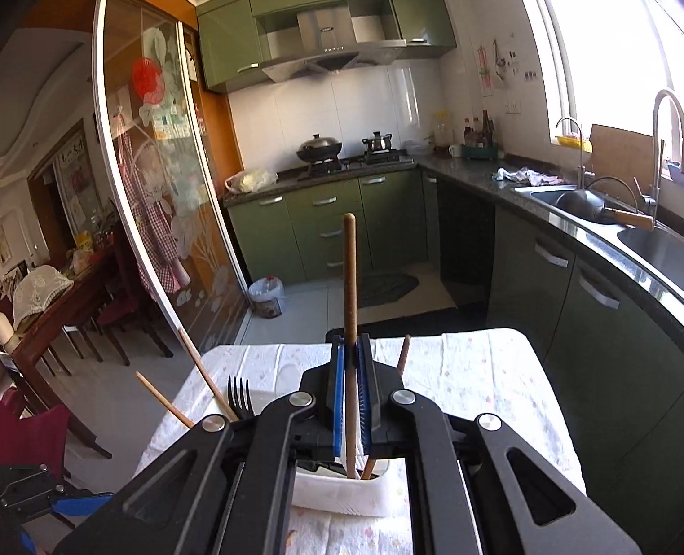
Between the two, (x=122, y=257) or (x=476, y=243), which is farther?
(x=122, y=257)

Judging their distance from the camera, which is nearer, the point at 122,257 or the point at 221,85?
the point at 122,257

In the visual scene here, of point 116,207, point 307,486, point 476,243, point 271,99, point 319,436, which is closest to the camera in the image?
point 319,436

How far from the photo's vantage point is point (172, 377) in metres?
1.413

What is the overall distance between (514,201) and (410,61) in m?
1.794

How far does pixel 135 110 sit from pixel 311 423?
1.395 meters

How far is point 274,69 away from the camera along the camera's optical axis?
54.74 inches

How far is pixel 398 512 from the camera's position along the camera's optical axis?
0.665ft

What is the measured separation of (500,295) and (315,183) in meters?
1.225

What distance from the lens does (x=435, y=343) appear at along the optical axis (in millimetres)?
415

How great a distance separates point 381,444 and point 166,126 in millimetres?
1578

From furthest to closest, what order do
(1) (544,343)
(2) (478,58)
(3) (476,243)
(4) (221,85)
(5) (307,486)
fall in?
(4) (221,85) > (2) (478,58) > (3) (476,243) > (1) (544,343) > (5) (307,486)

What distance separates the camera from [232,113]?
71.81 inches

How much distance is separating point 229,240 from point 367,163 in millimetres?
1037

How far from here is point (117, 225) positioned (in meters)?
1.172

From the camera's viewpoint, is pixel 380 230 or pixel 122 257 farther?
pixel 380 230

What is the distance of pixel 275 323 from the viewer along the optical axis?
175.3cm

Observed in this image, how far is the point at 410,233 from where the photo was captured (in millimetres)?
1817

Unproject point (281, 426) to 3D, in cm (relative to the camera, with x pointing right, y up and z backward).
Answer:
(-1.7, -4.1, -6.8)

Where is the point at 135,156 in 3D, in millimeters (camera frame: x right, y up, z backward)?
(-875, 511, -844)

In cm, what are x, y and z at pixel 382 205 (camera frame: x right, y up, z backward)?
(25.9, 46.0, -171.1)

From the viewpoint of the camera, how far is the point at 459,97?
1605 mm

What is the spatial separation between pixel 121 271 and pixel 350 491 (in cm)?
173.4
